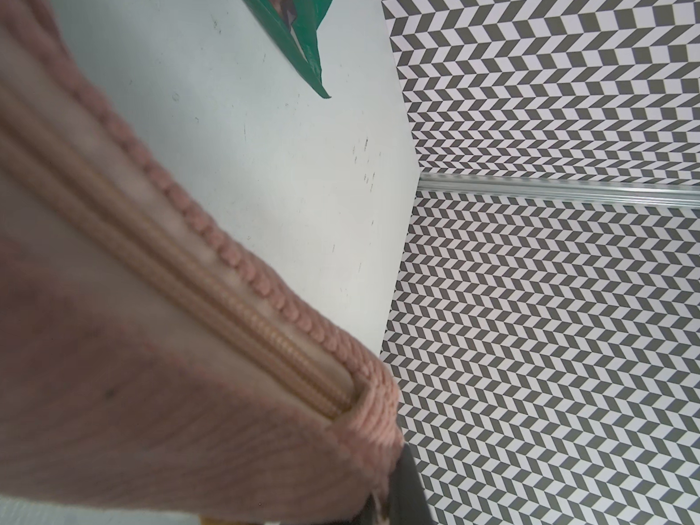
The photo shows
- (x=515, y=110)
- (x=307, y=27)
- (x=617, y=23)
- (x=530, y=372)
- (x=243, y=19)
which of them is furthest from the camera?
(x=530, y=372)

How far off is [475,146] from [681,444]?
0.705 meters

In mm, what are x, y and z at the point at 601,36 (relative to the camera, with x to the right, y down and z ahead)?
(355, -299, 436)

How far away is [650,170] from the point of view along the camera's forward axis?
644 millimetres

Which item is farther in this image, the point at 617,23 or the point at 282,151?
the point at 617,23

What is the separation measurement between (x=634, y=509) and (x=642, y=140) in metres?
0.685

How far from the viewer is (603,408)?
2.096 feet

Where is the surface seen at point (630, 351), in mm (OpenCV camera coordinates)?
(604, 179, 642)

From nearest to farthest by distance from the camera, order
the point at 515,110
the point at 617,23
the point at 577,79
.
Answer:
1. the point at 617,23
2. the point at 577,79
3. the point at 515,110

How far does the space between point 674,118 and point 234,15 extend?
70.4cm

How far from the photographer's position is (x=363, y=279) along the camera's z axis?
587 millimetres

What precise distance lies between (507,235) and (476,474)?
54.8 centimetres

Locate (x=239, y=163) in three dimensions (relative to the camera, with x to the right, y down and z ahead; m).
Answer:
(-0.095, -0.079, 0.259)

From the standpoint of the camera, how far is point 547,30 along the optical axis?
0.452m

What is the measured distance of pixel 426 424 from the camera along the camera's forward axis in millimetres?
758

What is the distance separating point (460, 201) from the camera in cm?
80.7

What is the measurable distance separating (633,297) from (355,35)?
75.2cm

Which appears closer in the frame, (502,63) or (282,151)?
(282,151)

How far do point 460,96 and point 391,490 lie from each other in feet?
2.171

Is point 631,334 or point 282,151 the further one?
point 631,334

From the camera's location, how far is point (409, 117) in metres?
0.679

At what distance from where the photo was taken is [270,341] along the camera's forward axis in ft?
0.235

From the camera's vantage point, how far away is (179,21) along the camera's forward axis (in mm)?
194
